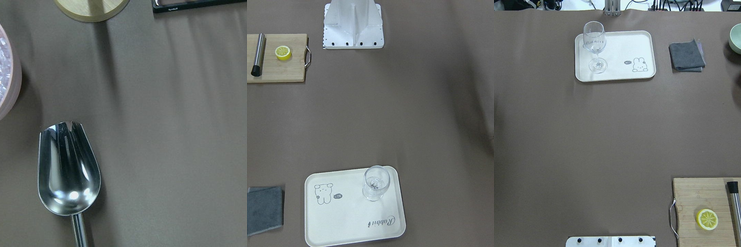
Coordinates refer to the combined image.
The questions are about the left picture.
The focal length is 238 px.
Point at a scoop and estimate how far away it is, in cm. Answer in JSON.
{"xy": [69, 172], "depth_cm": 37.5}
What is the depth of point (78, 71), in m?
0.412
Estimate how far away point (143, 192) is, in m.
0.396
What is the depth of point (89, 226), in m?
0.395
